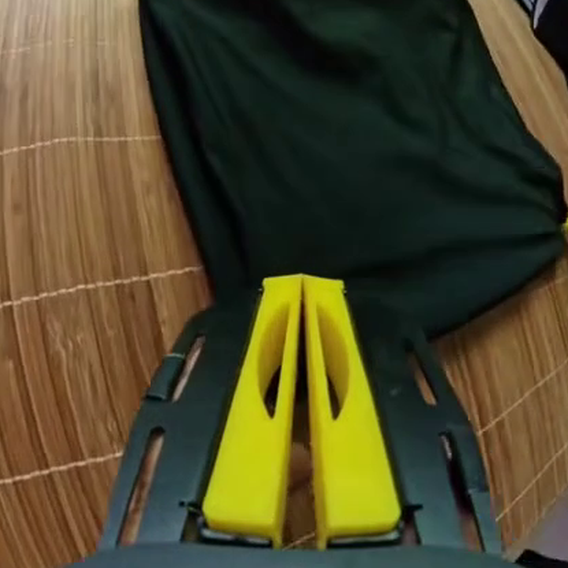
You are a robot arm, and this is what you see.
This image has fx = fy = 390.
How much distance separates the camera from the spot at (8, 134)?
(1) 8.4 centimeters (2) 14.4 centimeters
2

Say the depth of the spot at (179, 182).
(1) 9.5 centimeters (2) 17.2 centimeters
2

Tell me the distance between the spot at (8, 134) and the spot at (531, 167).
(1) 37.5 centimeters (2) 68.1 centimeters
1

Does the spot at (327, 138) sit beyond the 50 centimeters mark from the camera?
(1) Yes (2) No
2

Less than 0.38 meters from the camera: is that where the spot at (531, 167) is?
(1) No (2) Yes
2

